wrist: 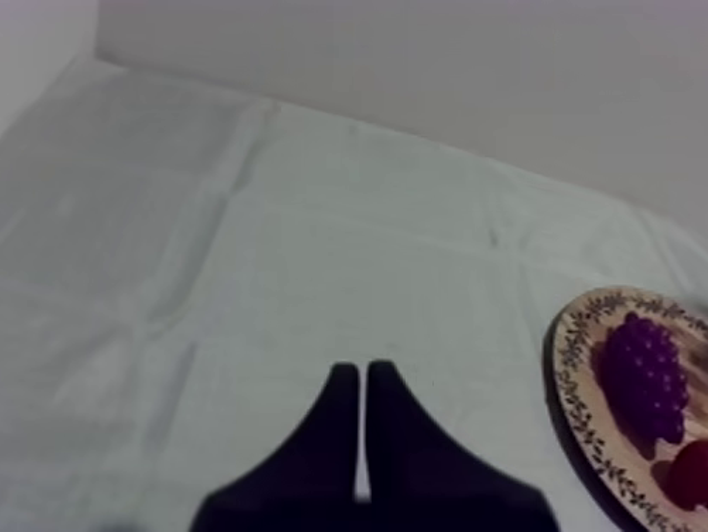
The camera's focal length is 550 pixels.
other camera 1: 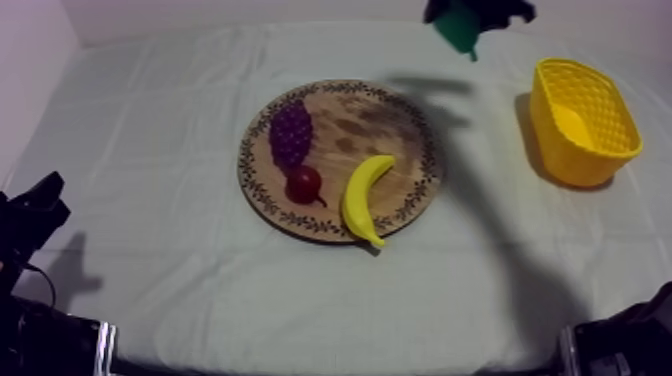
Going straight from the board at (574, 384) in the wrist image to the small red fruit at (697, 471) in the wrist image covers five inches.
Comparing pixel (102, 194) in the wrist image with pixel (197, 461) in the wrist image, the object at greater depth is pixel (102, 194) in the wrist image.
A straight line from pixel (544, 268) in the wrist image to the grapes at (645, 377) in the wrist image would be seven inches long.
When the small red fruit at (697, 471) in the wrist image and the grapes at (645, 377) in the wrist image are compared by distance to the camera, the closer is the small red fruit.
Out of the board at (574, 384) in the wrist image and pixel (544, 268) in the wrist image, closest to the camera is the board at (574, 384) in the wrist image.
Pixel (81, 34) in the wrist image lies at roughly twenty-three inches from the camera.
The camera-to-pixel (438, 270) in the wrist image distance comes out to nineteen inches.
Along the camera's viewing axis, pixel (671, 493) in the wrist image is thirteen inches out.
